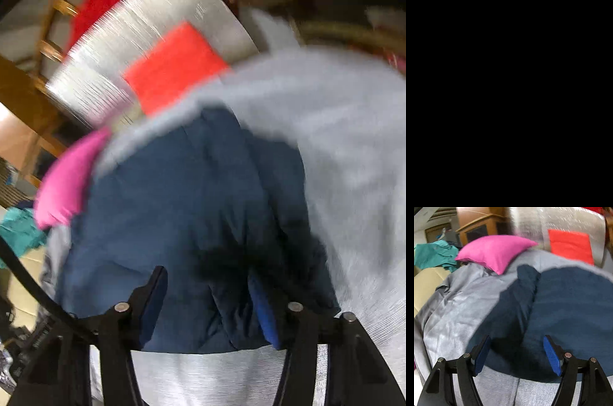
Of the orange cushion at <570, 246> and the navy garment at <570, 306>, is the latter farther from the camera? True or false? False
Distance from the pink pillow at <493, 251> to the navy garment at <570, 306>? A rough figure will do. Around 39 centimetres
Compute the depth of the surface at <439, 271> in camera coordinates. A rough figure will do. Around 44 centimetres
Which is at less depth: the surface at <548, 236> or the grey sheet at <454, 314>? The grey sheet at <454, 314>
